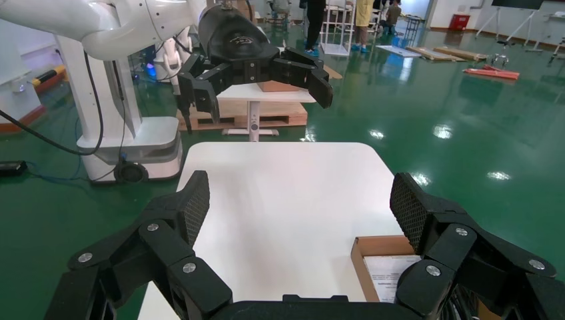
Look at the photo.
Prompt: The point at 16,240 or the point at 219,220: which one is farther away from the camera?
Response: the point at 16,240

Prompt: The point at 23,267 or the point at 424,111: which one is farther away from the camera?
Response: the point at 424,111

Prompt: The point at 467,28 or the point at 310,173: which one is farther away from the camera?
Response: the point at 467,28

